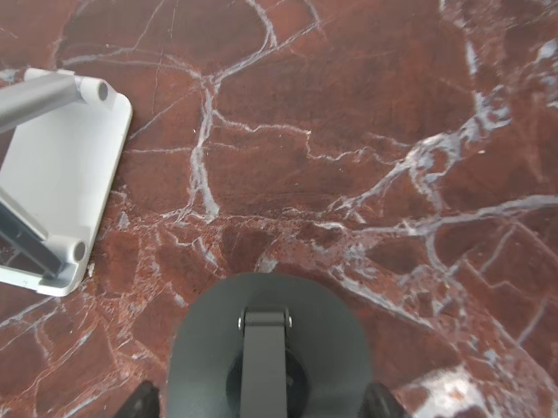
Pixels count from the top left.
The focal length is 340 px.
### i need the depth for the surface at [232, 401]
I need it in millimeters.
Approx. 134 millimeters.

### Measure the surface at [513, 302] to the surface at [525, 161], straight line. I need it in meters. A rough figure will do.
Approx. 0.07 meters.

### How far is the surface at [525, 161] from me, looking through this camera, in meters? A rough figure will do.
Approx. 0.19 meters.

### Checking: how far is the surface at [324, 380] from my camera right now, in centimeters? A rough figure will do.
Approx. 14 centimeters.

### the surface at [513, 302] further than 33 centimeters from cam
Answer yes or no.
No.

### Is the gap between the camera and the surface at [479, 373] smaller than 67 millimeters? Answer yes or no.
No.

